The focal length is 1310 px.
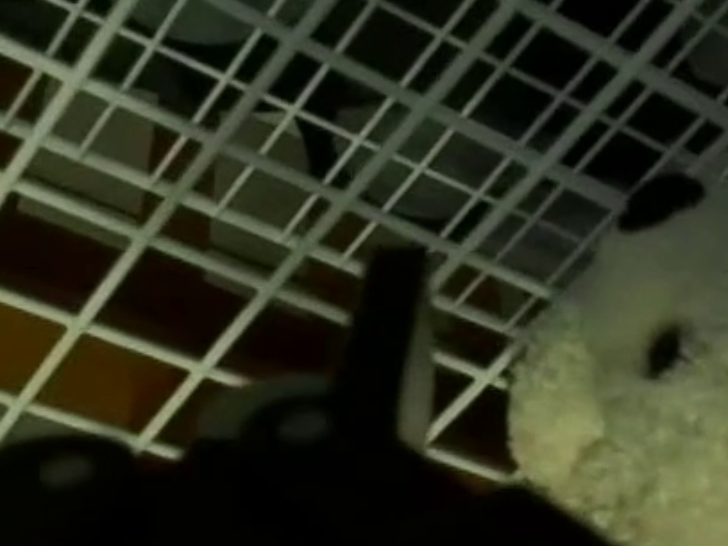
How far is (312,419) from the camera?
119 mm

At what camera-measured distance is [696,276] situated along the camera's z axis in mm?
214

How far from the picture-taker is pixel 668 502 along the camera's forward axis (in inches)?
8.43

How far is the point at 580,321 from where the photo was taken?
0.764 ft

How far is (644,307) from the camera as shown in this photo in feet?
0.720

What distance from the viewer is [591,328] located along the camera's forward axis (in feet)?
0.755
